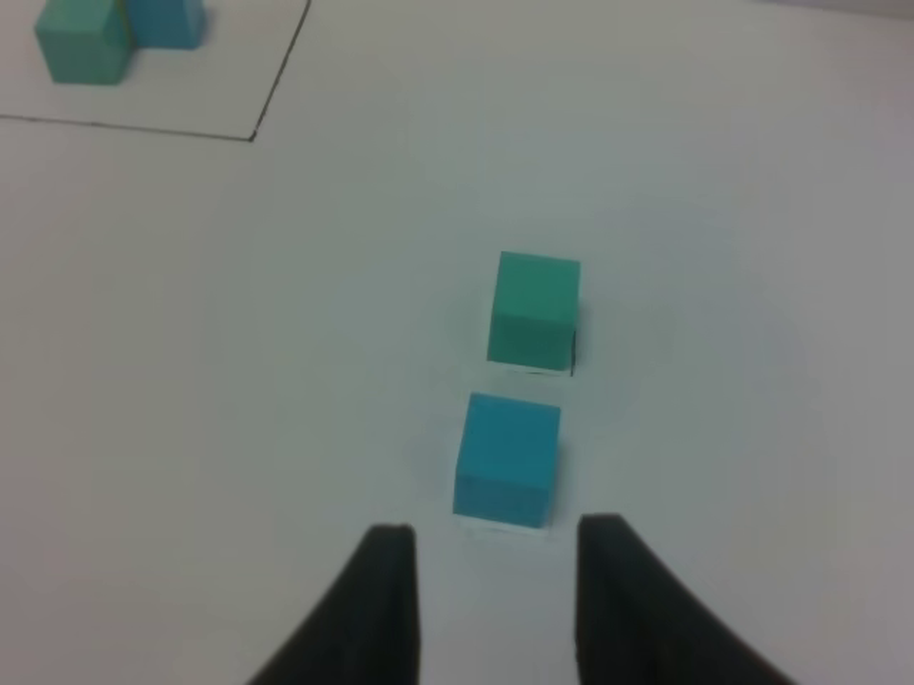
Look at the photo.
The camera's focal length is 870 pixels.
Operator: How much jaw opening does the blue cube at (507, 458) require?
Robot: Roughly 4.1 centimetres.
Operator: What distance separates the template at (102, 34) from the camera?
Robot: Roughly 55.0 centimetres.
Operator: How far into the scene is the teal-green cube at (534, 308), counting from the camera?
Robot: Roughly 41.4 centimetres.
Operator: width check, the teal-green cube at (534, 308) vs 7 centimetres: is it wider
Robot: No.
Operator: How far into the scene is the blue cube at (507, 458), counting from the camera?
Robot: Roughly 36.4 centimetres.
